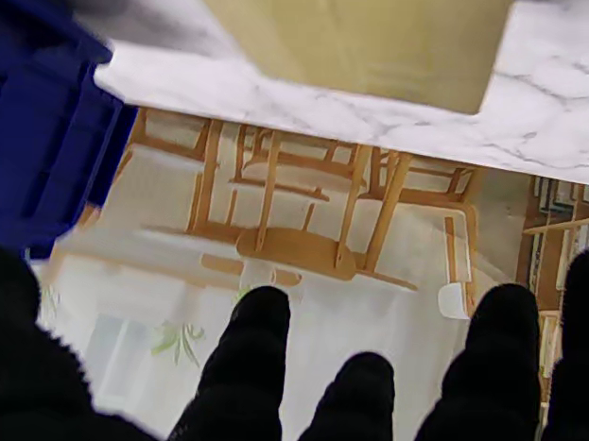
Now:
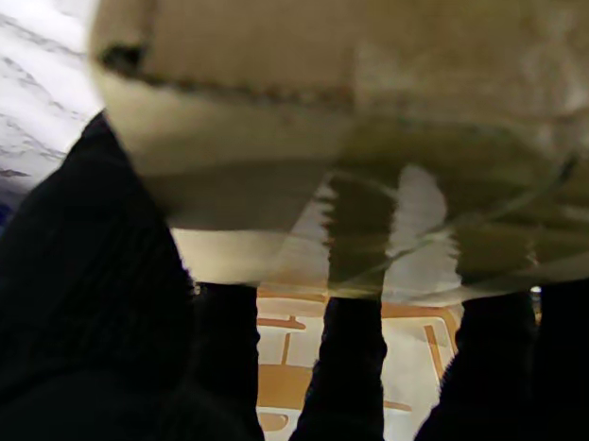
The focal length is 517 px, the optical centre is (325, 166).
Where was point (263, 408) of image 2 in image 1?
[279, 263]
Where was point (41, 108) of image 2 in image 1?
out of view
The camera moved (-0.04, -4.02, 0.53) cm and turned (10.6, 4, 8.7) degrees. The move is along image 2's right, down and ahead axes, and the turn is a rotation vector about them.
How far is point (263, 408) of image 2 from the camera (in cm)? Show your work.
Same point in image 1: (279, 263)
Lens distortion: small
With the camera's turn undone = (279, 263) rotated by (-10.6, -4, -8.7) degrees = (263, 377)
Shift in y = 377 − 408 = -31 px
Pixels from centre = 377 − 166 = 211 px
Depth = (focal length × move down − pixels from centre × move ahead) ÷ shift = (517 × (-4.02) − 211 × 0.53) ÷ (-31) = (-2078.34 − 111.83) ÷ (-31) = -2190.17 ÷ (-31) = 70.7 cm
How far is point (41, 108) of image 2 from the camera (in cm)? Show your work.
Same point in image 1: out of view, so can't triangulate
Depth ≈ 15.3 cm
